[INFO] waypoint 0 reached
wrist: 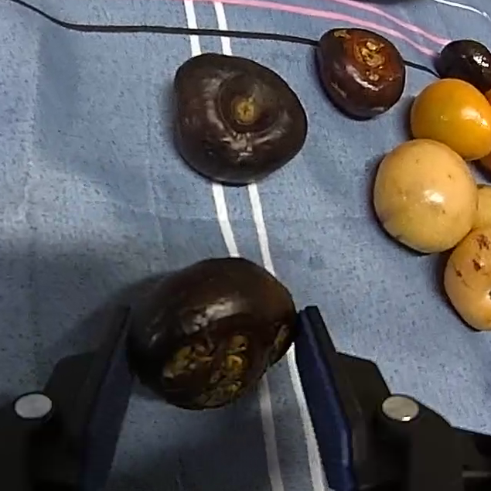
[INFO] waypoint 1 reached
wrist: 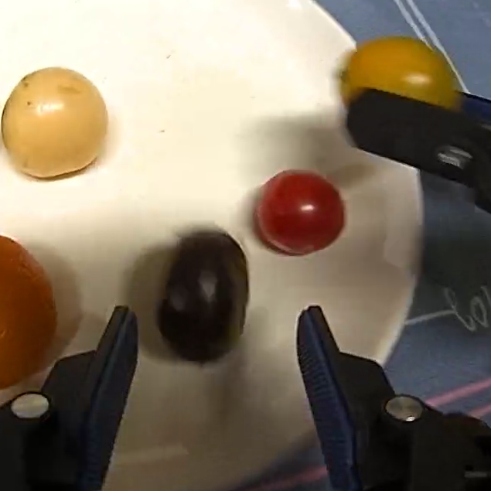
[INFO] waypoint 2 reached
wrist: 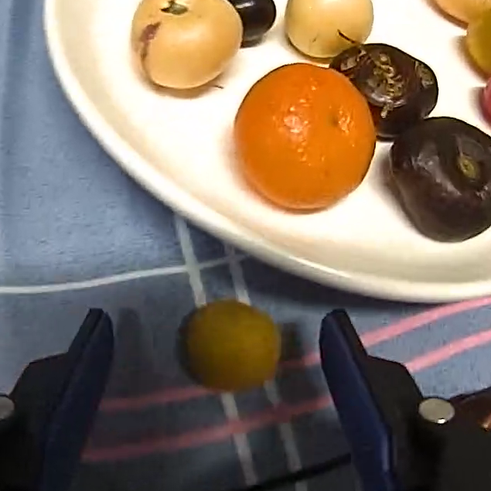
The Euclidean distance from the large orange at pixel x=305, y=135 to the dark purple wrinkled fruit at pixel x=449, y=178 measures 5.4 centimeters.
